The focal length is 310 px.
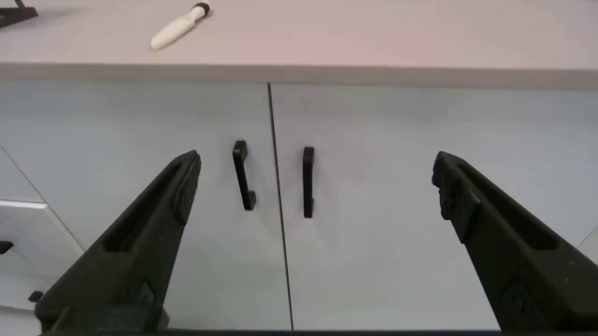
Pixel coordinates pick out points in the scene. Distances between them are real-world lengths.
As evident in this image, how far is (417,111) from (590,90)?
0.500 feet

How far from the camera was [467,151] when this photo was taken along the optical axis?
335 mm

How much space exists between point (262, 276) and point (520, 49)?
1.642ft

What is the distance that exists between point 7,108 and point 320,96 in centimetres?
39.1

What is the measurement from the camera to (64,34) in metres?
0.363

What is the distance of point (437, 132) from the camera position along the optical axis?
0.323m

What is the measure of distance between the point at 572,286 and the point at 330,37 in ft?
1.006

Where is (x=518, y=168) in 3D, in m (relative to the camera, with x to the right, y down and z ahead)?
(0.251, -0.001, 0.342)

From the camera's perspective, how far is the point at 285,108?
326 mm

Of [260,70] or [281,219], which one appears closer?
[260,70]

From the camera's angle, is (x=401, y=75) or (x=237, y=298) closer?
(x=401, y=75)

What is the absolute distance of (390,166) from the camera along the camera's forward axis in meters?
0.359

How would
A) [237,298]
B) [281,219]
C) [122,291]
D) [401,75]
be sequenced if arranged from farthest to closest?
[237,298], [281,219], [401,75], [122,291]

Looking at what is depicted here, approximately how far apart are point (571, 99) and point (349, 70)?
213 millimetres

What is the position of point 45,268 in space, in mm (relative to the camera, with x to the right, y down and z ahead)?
(-540, 212, 644)

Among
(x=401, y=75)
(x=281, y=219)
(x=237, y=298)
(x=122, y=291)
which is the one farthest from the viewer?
(x=237, y=298)

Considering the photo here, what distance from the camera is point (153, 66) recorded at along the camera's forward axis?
0.304 metres

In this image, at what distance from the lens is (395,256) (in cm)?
47.0

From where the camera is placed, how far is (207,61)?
0.297 m

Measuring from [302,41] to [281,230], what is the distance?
10.63 inches

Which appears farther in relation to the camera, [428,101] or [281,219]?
[281,219]

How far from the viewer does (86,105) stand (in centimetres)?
35.5

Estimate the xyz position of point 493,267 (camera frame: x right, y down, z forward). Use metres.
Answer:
(0.056, 0.028, 0.086)
